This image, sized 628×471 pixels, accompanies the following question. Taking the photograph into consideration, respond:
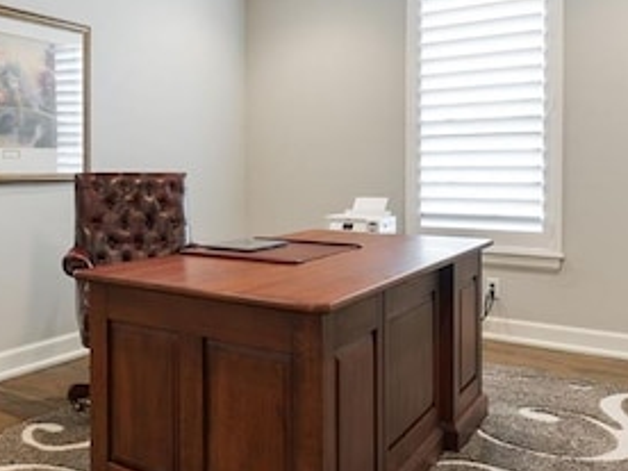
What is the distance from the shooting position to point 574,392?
139 inches

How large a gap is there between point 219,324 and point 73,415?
1.49 metres

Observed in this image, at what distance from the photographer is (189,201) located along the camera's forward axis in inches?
185

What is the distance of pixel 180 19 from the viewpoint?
14.8ft

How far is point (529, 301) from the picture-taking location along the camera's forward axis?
443 centimetres

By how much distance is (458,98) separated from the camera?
14.6 feet

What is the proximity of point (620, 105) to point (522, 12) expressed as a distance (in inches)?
30.3

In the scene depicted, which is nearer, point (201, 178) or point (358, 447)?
point (358, 447)

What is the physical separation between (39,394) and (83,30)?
6.59ft

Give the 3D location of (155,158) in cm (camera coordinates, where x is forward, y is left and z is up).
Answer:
(439, 105, 51)

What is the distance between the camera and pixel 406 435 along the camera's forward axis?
2400mm

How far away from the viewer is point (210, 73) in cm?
484

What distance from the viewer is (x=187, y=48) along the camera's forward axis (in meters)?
4.59

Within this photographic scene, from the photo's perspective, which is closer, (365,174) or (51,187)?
(51,187)

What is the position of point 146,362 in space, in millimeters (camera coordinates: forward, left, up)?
(1948, 486, -363)

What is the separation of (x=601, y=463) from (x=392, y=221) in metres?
1.95

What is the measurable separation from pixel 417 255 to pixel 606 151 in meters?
2.18

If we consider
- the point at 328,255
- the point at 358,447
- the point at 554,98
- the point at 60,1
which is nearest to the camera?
the point at 358,447

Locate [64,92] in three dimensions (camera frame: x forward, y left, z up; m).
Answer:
(3.63, 1.41, 0.81)

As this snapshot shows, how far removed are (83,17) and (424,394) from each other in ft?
8.98

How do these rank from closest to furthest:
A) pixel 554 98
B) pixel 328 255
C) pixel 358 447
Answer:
pixel 358 447 < pixel 328 255 < pixel 554 98

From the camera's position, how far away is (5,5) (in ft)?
10.6
